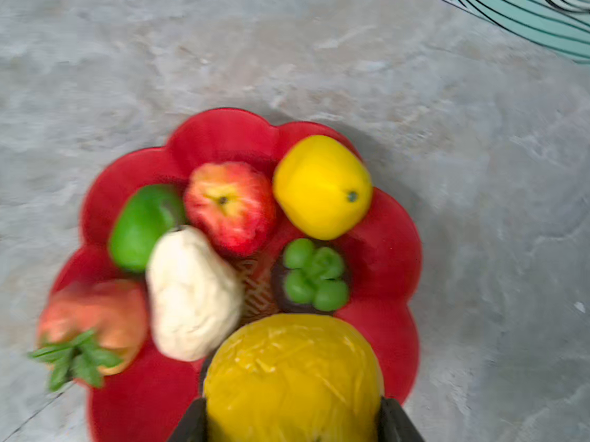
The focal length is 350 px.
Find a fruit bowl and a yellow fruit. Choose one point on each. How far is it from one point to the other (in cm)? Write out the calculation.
Fruit bowl: at (143, 398), depth ≈ 23.4 cm
Yellow fruit: at (294, 381), depth ≈ 8.4 cm
Offset in the image plane ≈ 12.6 cm
Depth offset = 23.4 − 8.4 = 15.0 cm
Total distance = √(offset in the image plane² + depth offset²) = √(12.6² + 15.0²) = 19.6 cm
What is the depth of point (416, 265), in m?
0.254
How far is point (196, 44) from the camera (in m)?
0.369
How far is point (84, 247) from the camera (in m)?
0.245
